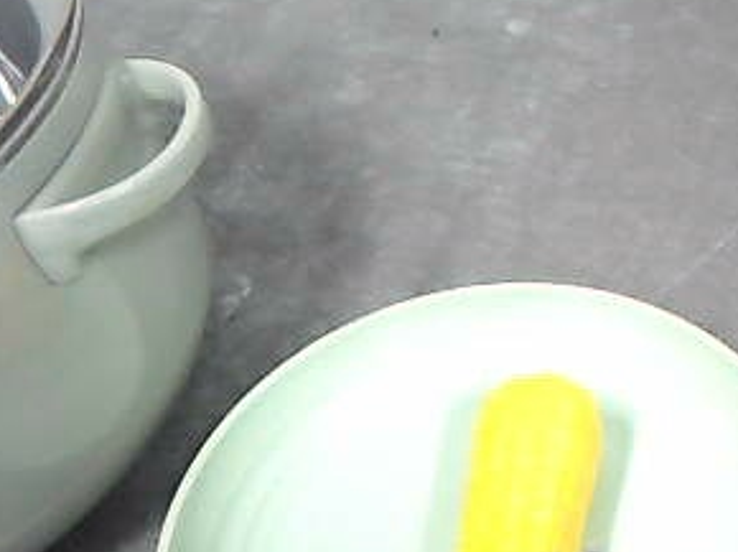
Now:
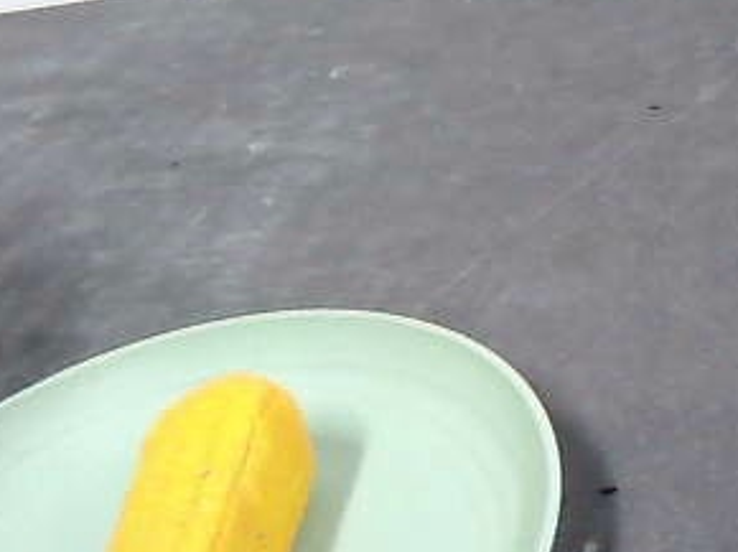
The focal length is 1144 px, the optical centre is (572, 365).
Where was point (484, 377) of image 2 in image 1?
out of view
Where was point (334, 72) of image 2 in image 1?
out of view
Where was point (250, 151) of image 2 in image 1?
[509, 32]
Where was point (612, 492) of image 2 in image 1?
out of view
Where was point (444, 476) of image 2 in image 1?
[709, 485]
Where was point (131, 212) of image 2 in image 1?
[398, 87]
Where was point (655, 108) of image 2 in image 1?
out of view
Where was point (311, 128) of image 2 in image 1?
[568, 15]
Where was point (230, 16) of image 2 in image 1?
out of view
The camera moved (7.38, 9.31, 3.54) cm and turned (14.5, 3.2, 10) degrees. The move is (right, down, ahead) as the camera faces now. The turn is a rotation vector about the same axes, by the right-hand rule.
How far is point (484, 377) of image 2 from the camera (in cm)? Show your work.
In image 1: out of view, so can't triangulate
Depth by eye: about 32.4 cm
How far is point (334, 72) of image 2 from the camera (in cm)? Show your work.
In image 1: out of view, so can't triangulate
Depth by eye: about 60.7 cm
